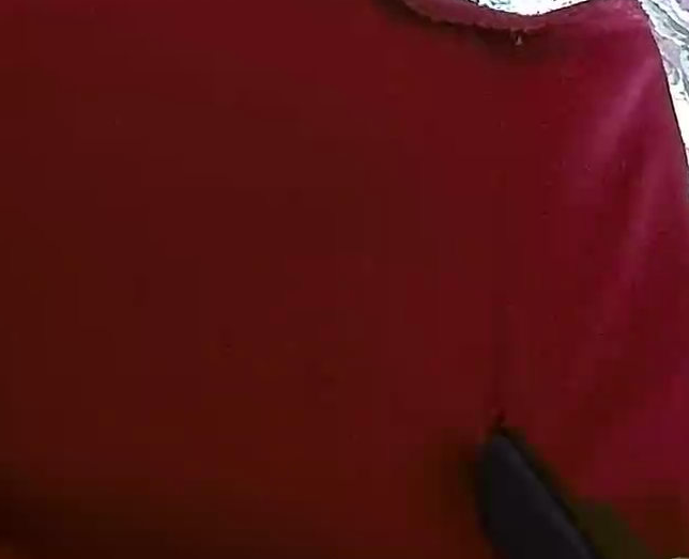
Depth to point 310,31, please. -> about 16.3 cm
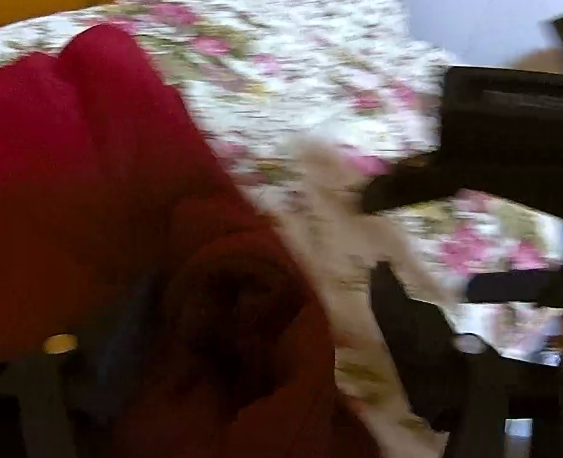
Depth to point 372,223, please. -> about 27.8 cm
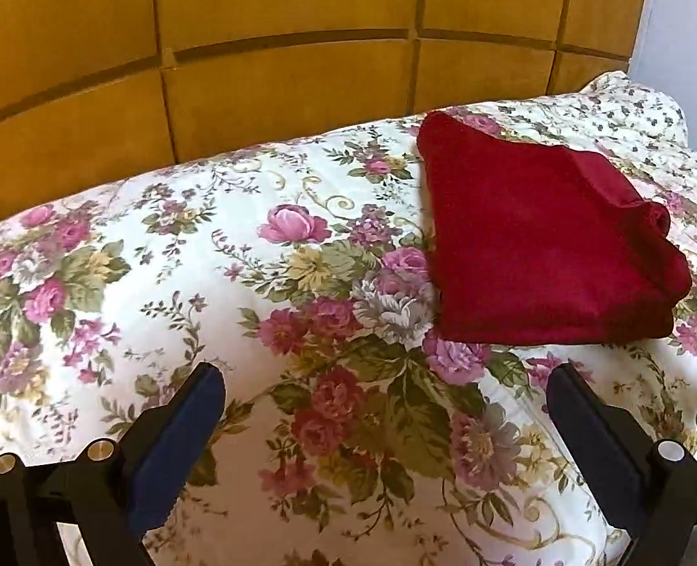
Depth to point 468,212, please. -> about 29.2 cm
